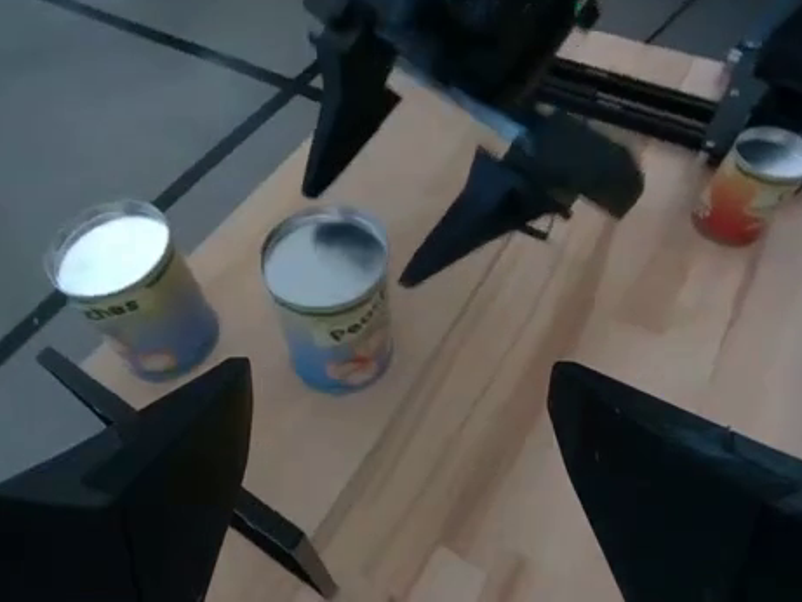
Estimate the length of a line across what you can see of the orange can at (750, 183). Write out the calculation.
Physical span ≈ 6.2 cm
Edges: (723, 161), (776, 204)
Span in pixels = √((776 - 723)² + (204 - 161)²) = 68 px
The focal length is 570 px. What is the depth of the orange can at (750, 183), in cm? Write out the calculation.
Depth = focal length × physical span / span in pixels = 570 × 6.2 / 68 = 52.0 cm
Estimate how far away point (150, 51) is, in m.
2.460
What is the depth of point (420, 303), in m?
0.387
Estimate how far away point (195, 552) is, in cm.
7.8
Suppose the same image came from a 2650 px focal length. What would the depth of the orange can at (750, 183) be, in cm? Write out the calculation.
Depth = focal length × physical span / span in pixels = 2650 × 6.2 / 68 = 241.6 cm
